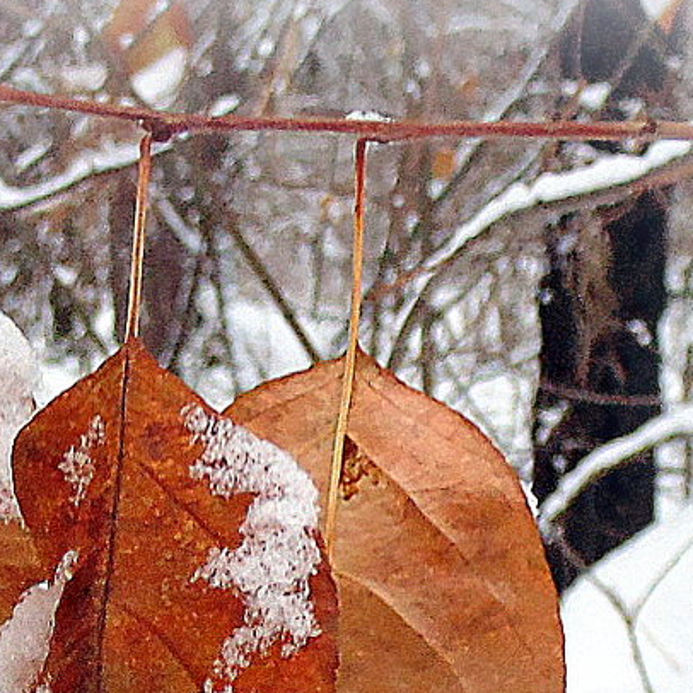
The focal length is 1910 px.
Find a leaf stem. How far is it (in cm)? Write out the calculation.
Location: (352, 345)
Edges: (328, 547), (366, 140)
Size in the image = √((366 − 328)² + (547 − 140)²) = 409 px
Real size ≈ 3.9 cm
Depth = focal length × real size / size in the image = 1910 × 3.9 / 409 = 18.2 cm
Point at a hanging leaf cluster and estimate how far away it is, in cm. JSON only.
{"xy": [118, 678], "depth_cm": 16.0}
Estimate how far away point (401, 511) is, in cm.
17.6
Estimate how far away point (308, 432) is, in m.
0.180
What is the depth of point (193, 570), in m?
0.163
